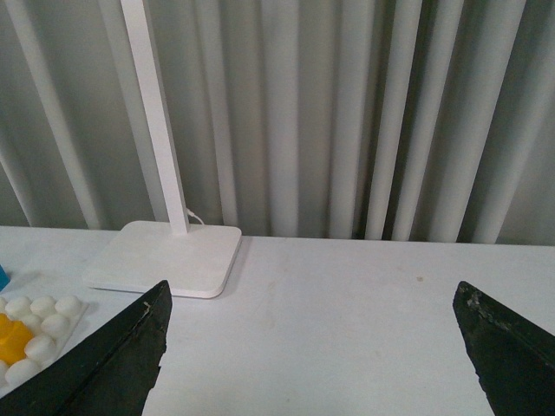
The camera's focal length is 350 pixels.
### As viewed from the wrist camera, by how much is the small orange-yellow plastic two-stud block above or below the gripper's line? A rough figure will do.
22 centimeters down.

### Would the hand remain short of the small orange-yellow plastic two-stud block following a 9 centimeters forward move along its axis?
Yes.

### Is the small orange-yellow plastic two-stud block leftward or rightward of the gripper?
Left.

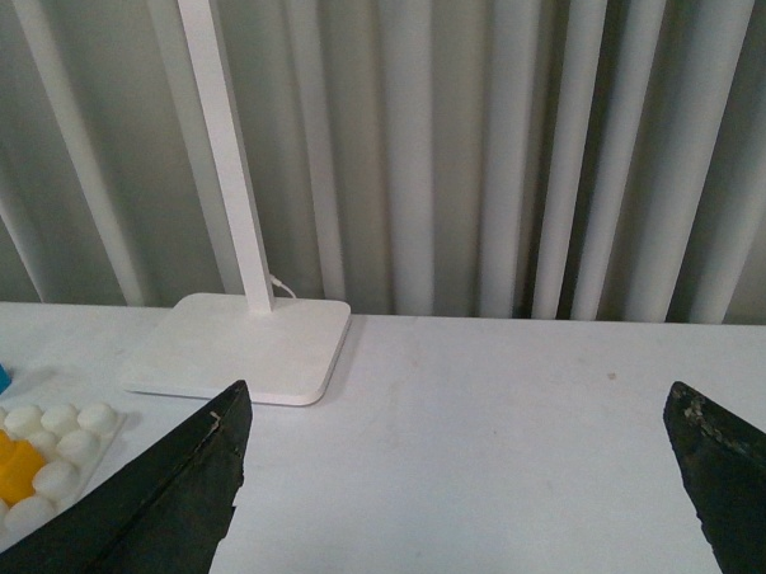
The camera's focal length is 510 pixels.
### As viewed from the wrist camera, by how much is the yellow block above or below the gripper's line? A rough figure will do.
23 centimeters down.

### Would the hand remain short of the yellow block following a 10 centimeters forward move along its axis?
Yes.

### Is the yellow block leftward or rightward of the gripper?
Left.

